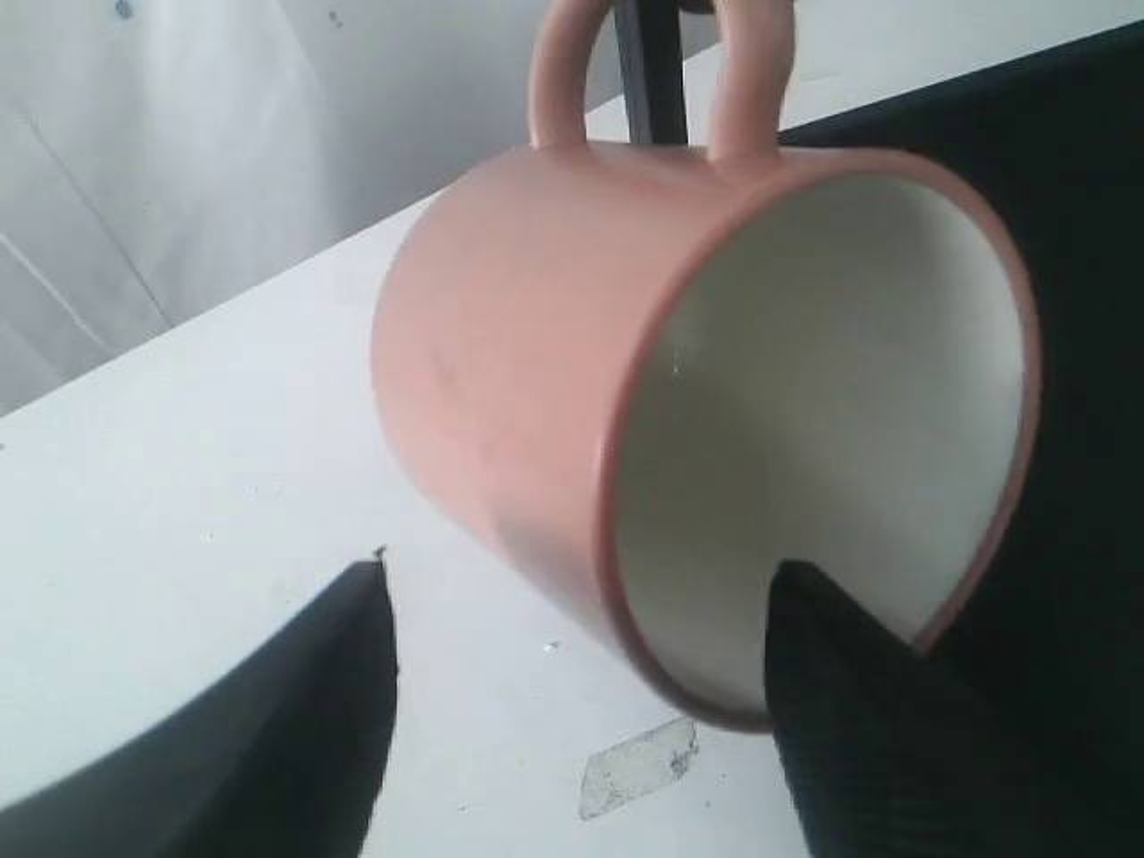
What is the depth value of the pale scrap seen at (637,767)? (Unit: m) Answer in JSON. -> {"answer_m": 0.329}
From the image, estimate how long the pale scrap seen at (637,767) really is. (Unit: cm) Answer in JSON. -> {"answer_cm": 4.8}
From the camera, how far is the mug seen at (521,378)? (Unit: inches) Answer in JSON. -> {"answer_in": 4.6}
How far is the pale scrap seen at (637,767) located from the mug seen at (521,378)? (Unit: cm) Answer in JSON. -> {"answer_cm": 25.9}
